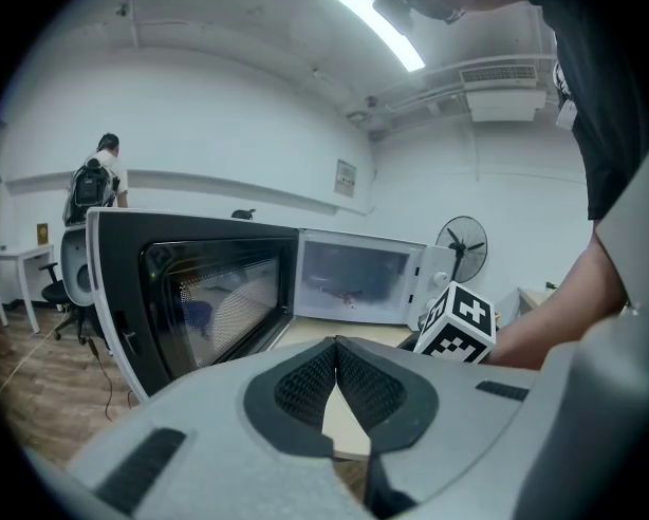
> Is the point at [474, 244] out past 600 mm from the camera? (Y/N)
Y
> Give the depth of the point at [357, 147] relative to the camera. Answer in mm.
2435 mm
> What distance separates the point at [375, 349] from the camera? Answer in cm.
8.5 cm
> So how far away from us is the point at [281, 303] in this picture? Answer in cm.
35.7 cm
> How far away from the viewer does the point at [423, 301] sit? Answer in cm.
38.2 cm
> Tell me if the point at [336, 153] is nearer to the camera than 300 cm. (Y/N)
Y
